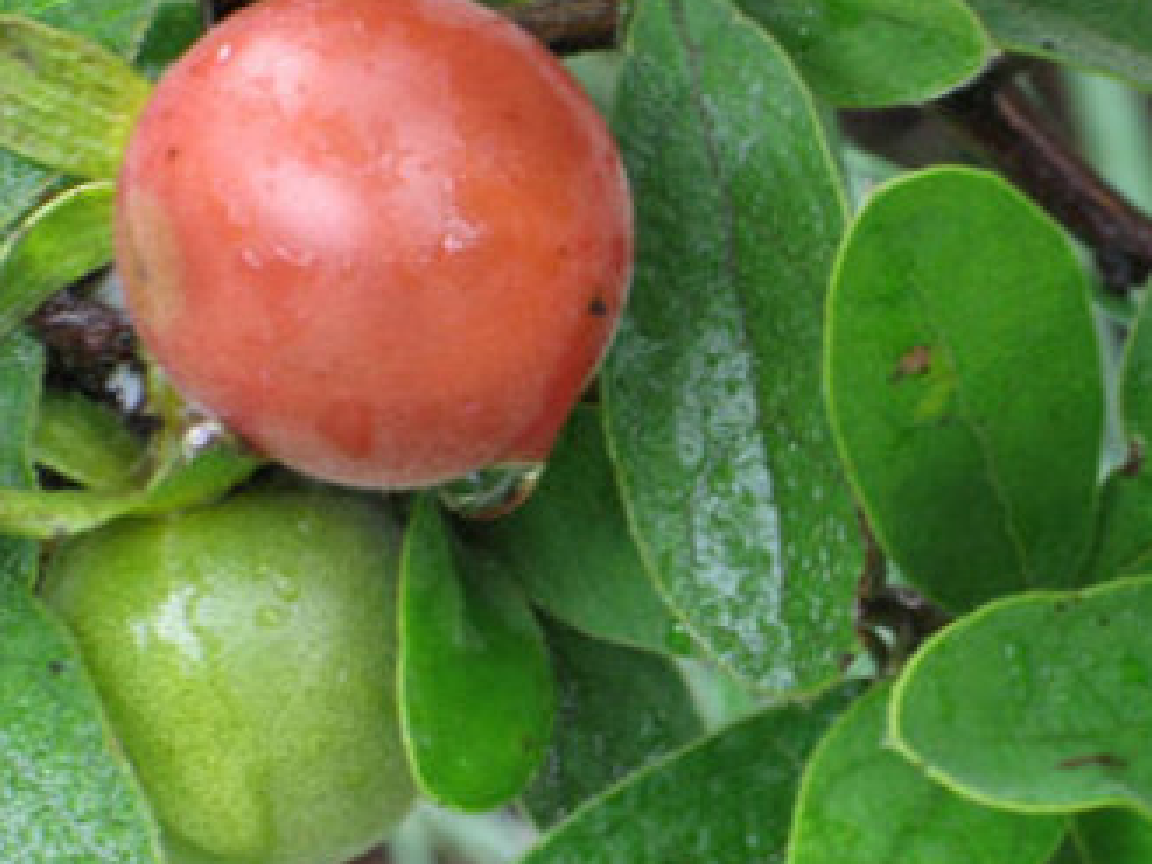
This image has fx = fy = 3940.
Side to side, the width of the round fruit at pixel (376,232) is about 1.9 cm.
